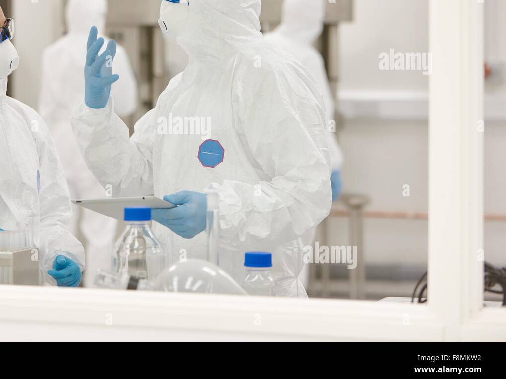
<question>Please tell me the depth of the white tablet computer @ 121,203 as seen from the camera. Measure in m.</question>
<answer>Approximately 2.073 m.</answer>
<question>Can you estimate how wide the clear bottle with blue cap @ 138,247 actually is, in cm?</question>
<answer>It's about 8.7 cm across.</answer>
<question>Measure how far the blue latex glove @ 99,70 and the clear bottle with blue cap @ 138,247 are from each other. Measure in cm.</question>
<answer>Around 44.1 cm, point to point.</answer>
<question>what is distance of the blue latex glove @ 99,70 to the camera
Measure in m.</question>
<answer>Maybe 2.364 m.</answer>
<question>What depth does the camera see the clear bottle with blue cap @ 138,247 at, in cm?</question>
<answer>The camera is 210.4 cm from the clear bottle with blue cap @ 138,247.</answer>
